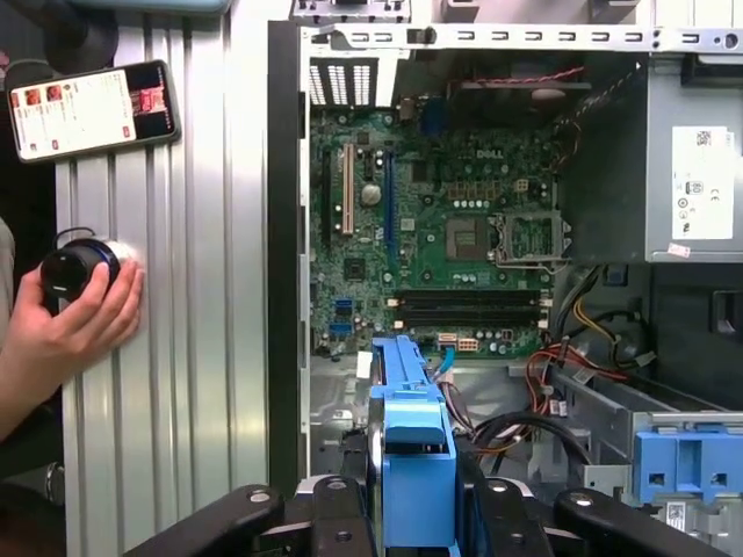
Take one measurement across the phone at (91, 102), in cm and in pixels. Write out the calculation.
Physical size ≈ 7.7 cm
Endpoints: (87, 74), (100, 150)
Apparent size = √((100 - 87)² + (150 - 74)²) = 77 px
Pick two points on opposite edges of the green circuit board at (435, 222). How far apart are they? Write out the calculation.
Physical size ≈ 21.3 cm
Endpoints: (431, 351), (438, 137)
Apparent size = √((438 - 431)² + (351 - 137)²) = 214 px
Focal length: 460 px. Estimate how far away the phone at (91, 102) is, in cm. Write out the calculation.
Depth = focal length · physical size / apparent size = 460 · 7.7 / 77 = 46.0 cm
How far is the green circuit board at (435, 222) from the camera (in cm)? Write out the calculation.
Depth = focal length · physical size / apparent size = 460 · 21.3 / 214 = 45.8 cm
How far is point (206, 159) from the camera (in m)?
0.470
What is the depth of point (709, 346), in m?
0.386
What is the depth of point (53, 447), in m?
0.591
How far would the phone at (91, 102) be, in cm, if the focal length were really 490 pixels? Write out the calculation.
Depth = focal length · physical size / apparent size = 490 · 7.7 / 77 = 49.0 cm
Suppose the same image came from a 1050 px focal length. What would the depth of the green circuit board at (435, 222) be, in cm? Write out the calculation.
Depth = focal length · physical size / apparent size = 1050 · 21.3 / 214 = 104.5 cm
